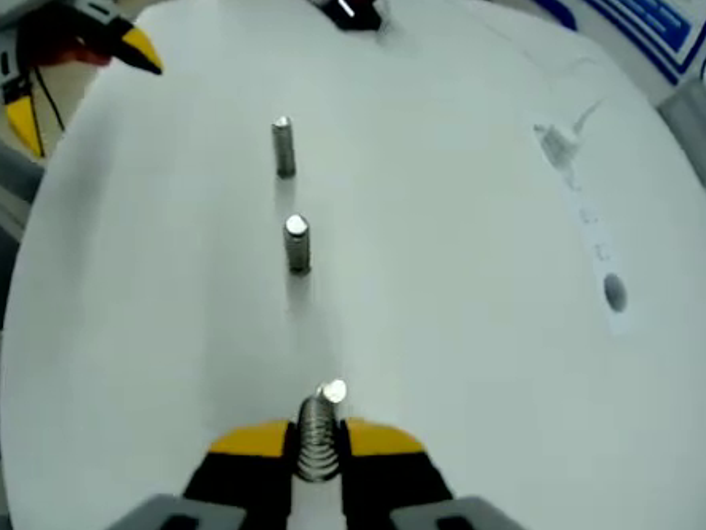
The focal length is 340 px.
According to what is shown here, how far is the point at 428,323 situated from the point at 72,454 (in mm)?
287

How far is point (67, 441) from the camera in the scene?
0.504ft

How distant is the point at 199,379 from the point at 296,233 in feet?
0.383

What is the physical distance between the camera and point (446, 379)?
0.214 meters

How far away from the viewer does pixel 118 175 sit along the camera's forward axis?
0.253m

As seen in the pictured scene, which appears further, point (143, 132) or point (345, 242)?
point (143, 132)

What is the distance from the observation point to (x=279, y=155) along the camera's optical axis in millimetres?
244

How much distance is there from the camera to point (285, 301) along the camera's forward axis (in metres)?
0.224

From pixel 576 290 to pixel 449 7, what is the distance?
57.5 cm

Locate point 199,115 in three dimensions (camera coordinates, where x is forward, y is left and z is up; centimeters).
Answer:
(29.3, 15.4, 15.5)

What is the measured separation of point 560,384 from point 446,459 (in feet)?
0.372

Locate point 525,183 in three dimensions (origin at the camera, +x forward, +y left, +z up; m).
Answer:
(0.300, -0.176, 0.081)

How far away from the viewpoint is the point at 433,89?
34.5 cm

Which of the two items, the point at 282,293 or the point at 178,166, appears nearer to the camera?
the point at 282,293

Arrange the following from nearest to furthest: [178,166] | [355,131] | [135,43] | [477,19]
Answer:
1. [135,43]
2. [178,166]
3. [355,131]
4. [477,19]

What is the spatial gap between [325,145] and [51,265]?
10.92 inches

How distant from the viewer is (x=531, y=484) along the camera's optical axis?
18.5cm

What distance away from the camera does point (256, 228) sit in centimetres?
24.5

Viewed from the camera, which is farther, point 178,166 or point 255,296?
point 178,166

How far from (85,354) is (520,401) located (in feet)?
1.078

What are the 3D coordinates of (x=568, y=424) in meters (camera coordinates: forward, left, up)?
(0.206, -0.177, -0.126)

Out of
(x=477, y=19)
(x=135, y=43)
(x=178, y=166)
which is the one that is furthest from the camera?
(x=477, y=19)

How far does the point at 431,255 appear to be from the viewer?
25.2cm
